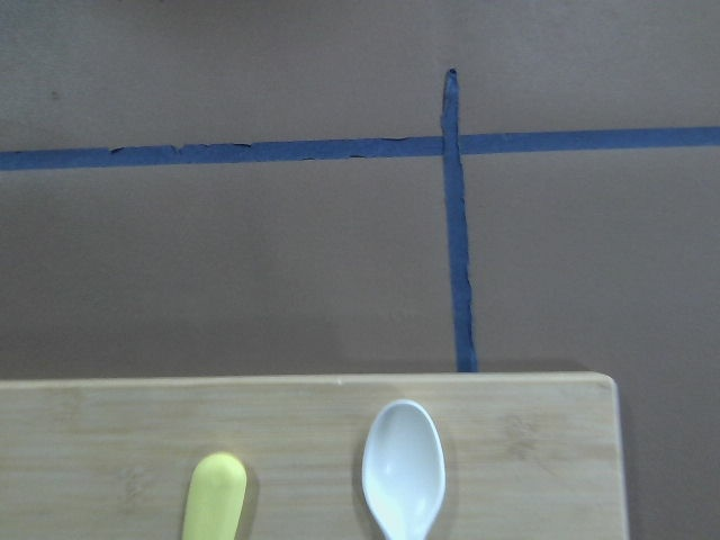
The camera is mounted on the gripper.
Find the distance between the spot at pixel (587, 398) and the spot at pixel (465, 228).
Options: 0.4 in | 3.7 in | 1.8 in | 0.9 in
3.7 in
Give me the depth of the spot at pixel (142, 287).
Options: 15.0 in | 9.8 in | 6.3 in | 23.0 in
9.8 in
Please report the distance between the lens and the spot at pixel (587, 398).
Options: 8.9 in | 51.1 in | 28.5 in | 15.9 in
8.9 in
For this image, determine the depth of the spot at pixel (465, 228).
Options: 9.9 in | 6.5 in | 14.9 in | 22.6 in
9.9 in
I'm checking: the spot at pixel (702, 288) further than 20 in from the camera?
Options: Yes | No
No
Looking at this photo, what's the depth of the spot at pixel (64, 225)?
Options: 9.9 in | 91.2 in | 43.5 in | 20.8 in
9.9 in
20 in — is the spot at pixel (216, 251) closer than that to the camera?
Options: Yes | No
Yes
